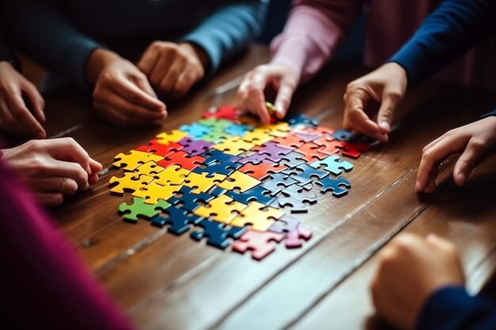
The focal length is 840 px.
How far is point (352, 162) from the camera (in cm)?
96.3
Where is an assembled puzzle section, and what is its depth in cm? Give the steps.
Location: (235, 179)
Opposite edges: (112, 191), (352, 167)
Size in the image = √((352 − 112)² + (191 − 167)²) = 241 px
Real size ≈ 26.7 cm
Depth = focal length × real size ÷ size in the image = 840 × 26.7 ÷ 241 = 93.1 cm
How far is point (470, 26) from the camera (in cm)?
109.7
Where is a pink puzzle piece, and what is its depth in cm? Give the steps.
Location: (257, 243)
Opposite edges: (232, 247), (284, 238)
Size in the image = √((284 − 232)² + (247 − 238)²) = 53 px
Real size ≈ 5.1 cm
Depth = focal length × real size ÷ size in the image = 840 × 5.1 ÷ 53 = 80.8 cm
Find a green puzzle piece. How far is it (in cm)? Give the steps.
Location: (141, 209)
Opposite edges: (119, 211), (169, 205)
Size in the image = √((169 − 119)² + (211 − 205)²) = 50 px
Real size ≈ 5.3 cm
Depth = focal length × real size ÷ size in the image = 840 × 5.3 ÷ 50 = 89.0 cm
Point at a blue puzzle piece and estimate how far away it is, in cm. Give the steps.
Location: (217, 233)
Opposite edges: (191, 232), (244, 233)
Size in the image = √((244 − 191)² + (233 − 232)²) = 53 px
Real size ≈ 5.3 cm
Depth = focal length × real size ÷ size in the image = 840 × 5.3 ÷ 53 = 84.0 cm
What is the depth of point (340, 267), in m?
0.785
